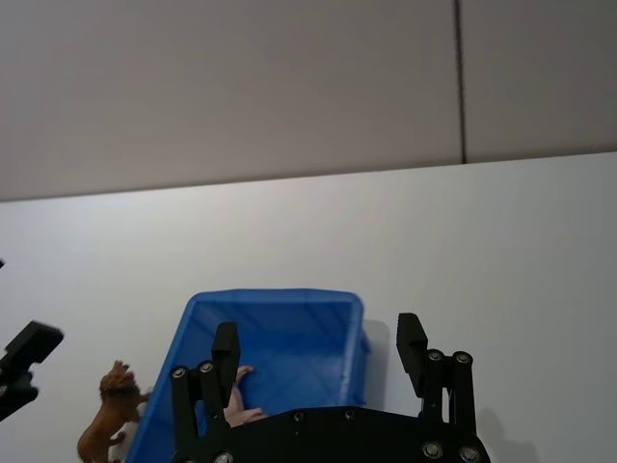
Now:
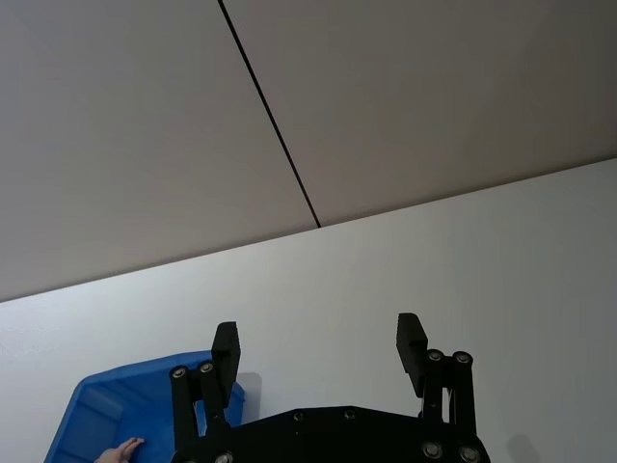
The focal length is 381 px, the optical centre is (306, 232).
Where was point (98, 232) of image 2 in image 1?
[207, 135]
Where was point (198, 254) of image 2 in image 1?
[310, 174]
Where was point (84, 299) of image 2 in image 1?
[183, 205]
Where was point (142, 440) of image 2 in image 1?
[252, 369]
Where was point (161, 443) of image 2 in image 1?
[272, 376]
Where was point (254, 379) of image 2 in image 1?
[380, 328]
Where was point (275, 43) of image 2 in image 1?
out of view
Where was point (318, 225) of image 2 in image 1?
[464, 160]
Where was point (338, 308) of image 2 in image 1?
[492, 266]
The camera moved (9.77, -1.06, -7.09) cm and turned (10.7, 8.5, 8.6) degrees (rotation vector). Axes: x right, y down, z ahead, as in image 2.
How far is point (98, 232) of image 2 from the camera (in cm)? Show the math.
Match in image 1: (207, 135)
Lens distortion: small
Corrected for the turn = (207, 135) rotated by (-10.7, -8.5, -8.6) degrees = (139, 225)
Disparity in x = 139 - 98 = 41 px
Pixels from centre = 139 - 306 = -167 px
Depth = (focal length * move right - pixels from centre * move ahead) / disparity = (381 * 9.77 - (-167) * (-7.09)) / 41 = (3722.37 - 1184.03) / 41 = 2538.34 / 41 = 61.9 cm
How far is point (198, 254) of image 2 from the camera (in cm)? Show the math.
Match in image 1: (310, 174)
Lens distortion: small
Corrected for the turn = (310, 174) rotated by (-10.7, -8.5, -8.6) degrees = (250, 250)
Disparity in x = 250 - 198 = 52 px
Pixels from centre = 250 - 306 = -56 px
Depth = (focal length * move right - pixels from centre * move ahead) / disparity = (381 * 9.77 - (-56) * (-7.09)) / 52 = (3722.37 - 397.04) / 52 = 3325.33 / 52 = 63.9 cm
